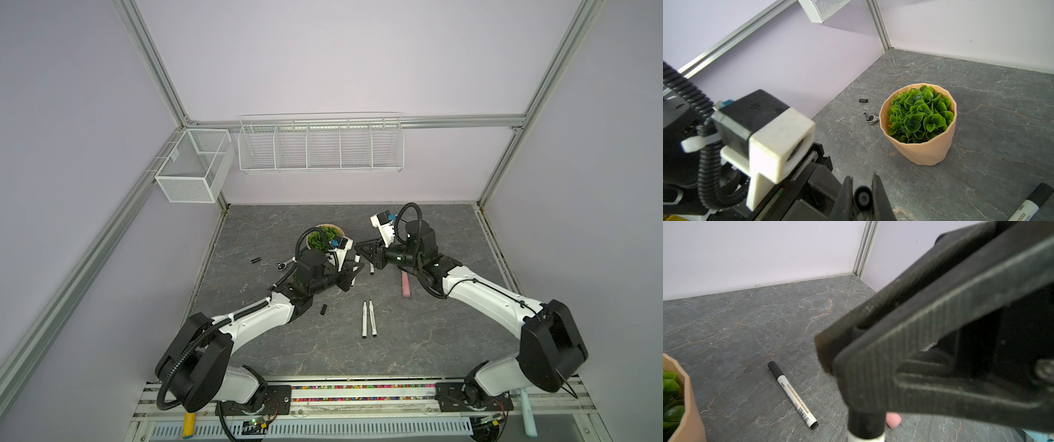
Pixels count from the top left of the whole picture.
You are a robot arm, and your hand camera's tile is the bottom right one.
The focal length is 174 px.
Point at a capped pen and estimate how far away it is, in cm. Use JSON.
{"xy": [792, 395], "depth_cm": 28.5}
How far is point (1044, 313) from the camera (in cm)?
5.0
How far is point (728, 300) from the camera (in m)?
0.392
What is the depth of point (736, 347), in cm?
32.3
